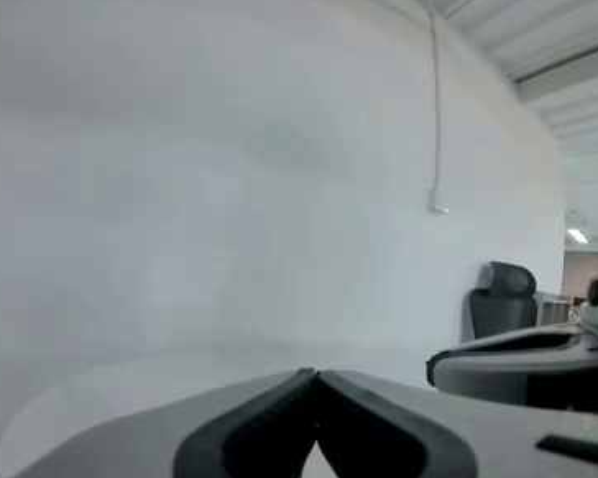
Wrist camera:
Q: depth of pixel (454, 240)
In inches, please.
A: 37.7
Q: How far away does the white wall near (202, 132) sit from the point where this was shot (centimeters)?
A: 65.6
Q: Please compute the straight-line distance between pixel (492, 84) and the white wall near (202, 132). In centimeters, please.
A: 176.8
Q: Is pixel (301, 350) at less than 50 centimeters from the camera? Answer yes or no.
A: No.
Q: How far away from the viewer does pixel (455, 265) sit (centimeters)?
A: 95.6
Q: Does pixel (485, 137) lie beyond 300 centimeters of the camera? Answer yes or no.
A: No.
